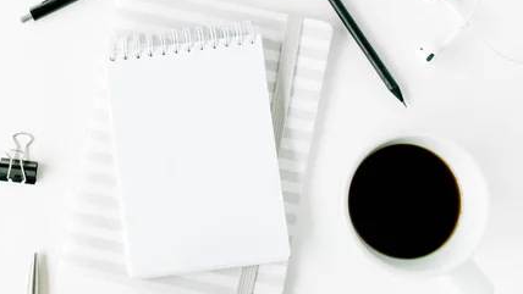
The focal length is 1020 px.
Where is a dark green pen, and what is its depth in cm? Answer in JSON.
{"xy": [340, 9], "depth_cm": 71.4}
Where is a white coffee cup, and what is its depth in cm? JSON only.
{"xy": [462, 233], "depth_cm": 66.5}
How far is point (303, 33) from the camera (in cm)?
71.2
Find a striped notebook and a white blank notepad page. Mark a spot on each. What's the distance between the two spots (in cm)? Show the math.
Striped notebook: at (290, 128), depth ≈ 71.1 cm
White blank notepad page: at (196, 160), depth ≈ 69.1 cm
Offset in the image plane ≈ 6.9 cm
Depth offset = 71.1 - 69.1 = 2.0 cm
Straight-line distance = sqrt(offset in the image plane^2 + depth offset^2) = sqrt(6.9^2 + 2.0^2) = 7.2 cm
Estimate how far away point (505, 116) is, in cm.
72.5
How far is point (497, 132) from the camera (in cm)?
72.5
